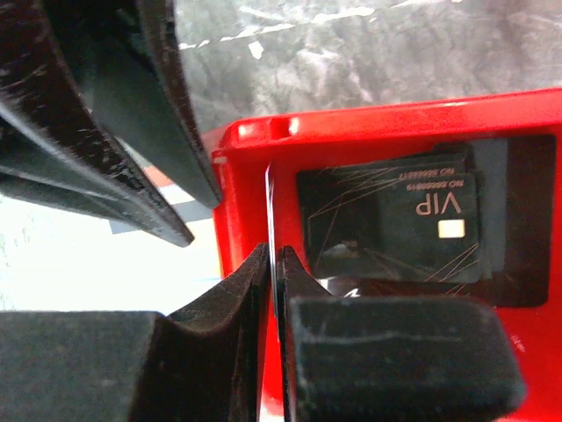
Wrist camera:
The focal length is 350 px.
Q1. The spot at pixel column 53, row 243 or the spot at pixel column 135, row 114, which one's closer? Tell me briefly.
A1. Going with the spot at pixel column 135, row 114.

Q2. The spot at pixel column 16, row 282 or the spot at pixel column 344, row 73, which one's closer? Tell me briefly.
A2. Going with the spot at pixel column 344, row 73.

Q3. The spot at pixel column 284, row 69 or the spot at pixel column 92, row 67, which one's closer? Tell me briefly.
A3. Going with the spot at pixel column 92, row 67.

Q4. Where along the depth axis is the spot at pixel column 23, row 149, counting from the camera in inches? Tell me briefly.
A4. 4.5 in from the camera.

